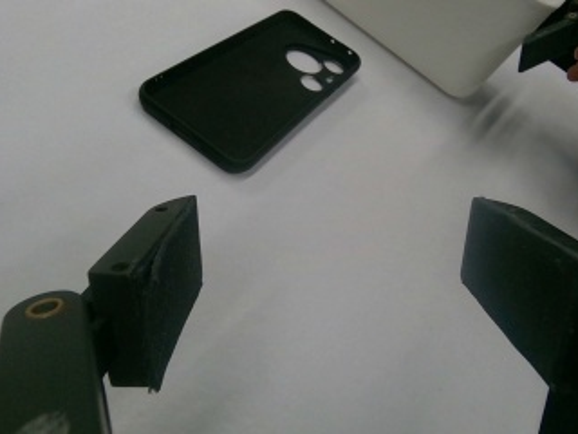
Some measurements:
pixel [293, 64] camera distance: 29.2 centimeters
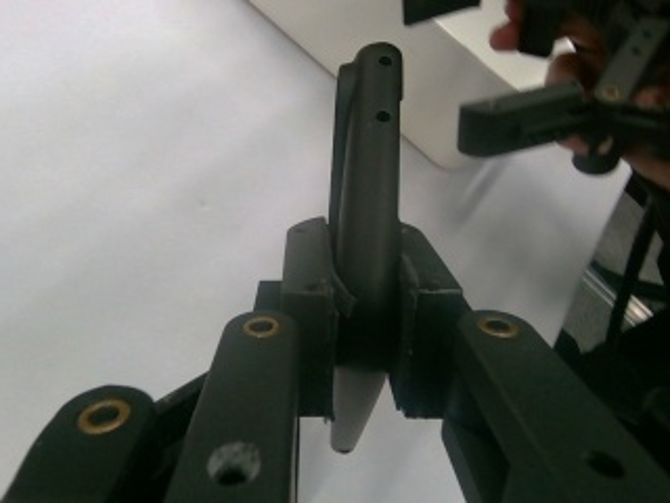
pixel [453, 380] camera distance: 7.6 centimeters
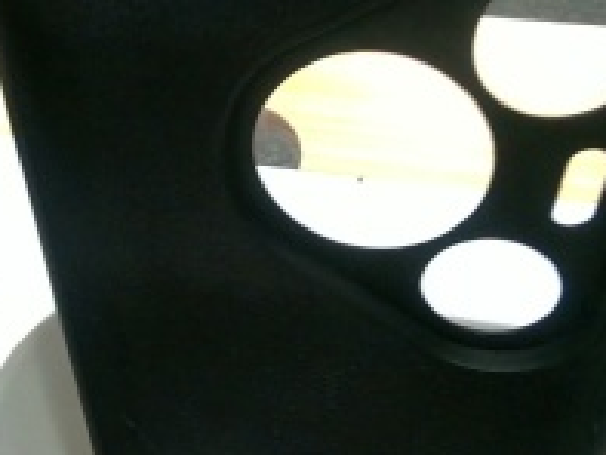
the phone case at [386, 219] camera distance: 21.9 centimeters
